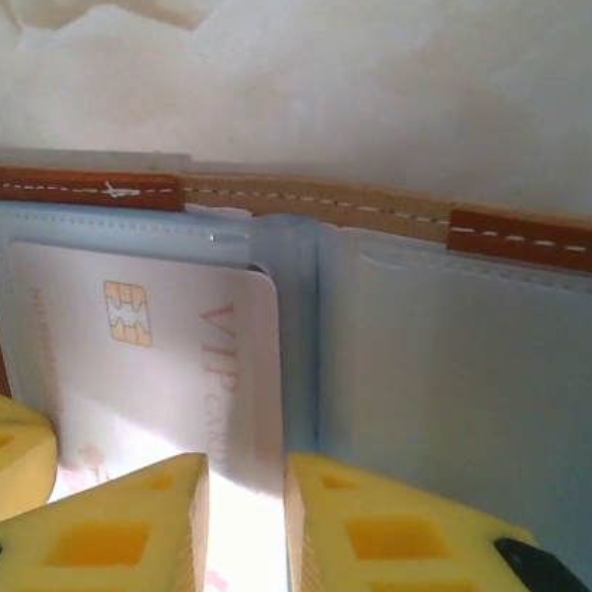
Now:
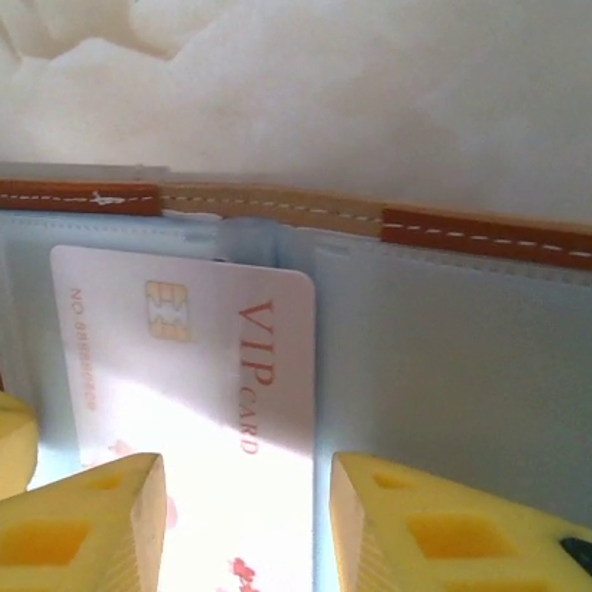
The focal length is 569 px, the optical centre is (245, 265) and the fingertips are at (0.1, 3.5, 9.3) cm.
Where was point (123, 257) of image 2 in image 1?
[140, 255]
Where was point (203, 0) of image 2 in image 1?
out of view
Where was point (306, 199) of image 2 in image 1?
[353, 195]
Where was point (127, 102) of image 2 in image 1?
[143, 80]
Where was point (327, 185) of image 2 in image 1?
[379, 178]
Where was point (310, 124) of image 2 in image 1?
[359, 106]
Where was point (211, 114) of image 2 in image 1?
[240, 93]
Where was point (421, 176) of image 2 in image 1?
[494, 169]
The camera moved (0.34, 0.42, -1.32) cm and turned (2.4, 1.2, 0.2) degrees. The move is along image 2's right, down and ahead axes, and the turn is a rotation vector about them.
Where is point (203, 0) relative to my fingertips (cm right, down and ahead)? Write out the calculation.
Match in image 1: out of view, so can't triangulate
Depth: about 9.5 cm
Right of the camera = (x - centre x) * depth / focal length = (203 - 245) * 9.5 / 569 = -0.7 cm
Down from the camera = (y - centre y) * depth / focal length = (0 - 265) * 9.5 / 569 = -4.4 cm
From the fingertips = (right, down, depth) - fingertips = (-0.7, -4.4, 9.5) - (0.1, 3.5, 9.3) = (-0.8, -7.9, 0.2) cm
Would the fingertips close on that exact spot? no
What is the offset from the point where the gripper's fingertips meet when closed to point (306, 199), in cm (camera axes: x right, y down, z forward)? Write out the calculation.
Match in image 1: (353, 195)
Lens distortion: small
Corrected for the turn = (353, 195) rotated by (-2.4, -1.2, -0.2) degrees = (340, 219)
Parallax in x = 340 - 306 = 34 px
Pixels from centre = 340 - 245 = 95 px
Depth = (focal length * move right - pixels from centre * move ahead) / parallax = (569 * 0.34 - 95 * (-1.32)) / 34 = (193.46 - (-125.4)) / 34 = 318.86 / 34 = 9.4 cm
Right of the camera = (x - centre x) * depth / focal length = (306 - 245) * 9.4 / 569 = 1.0 cm
Down from the camera = (y - centre y) * depth / focal length = (199 - 265) * 9.4 / 569 = -1.1 cm
From the fingertips = (right, down, depth) - fingertips = (1.0, -1.1, 9.4) - (0.1, 3.5, 9.3) = (0.9, -4.6, 0.1) cm
Would the fingertips close on that exact spot? no
